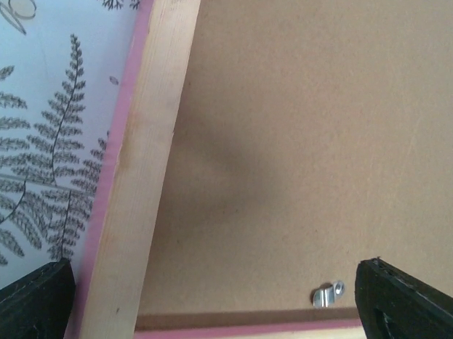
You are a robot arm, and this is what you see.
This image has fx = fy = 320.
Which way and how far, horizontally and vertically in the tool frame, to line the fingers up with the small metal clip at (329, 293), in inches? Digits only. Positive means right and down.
(+2.4, +2.2)
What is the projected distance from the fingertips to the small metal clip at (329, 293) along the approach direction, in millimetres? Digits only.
46
